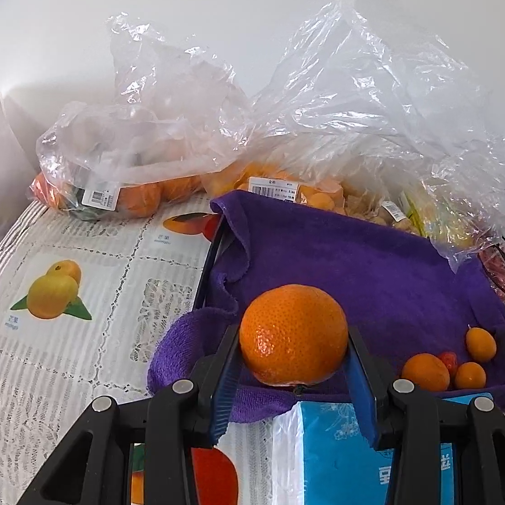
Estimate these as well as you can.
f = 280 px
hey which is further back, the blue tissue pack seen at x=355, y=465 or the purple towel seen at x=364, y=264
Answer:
The purple towel.
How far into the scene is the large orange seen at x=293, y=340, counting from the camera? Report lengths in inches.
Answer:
3.5 inches.
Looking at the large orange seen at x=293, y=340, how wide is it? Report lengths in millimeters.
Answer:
39 millimeters.
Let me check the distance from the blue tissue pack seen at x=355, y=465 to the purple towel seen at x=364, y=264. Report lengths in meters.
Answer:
0.229 meters.
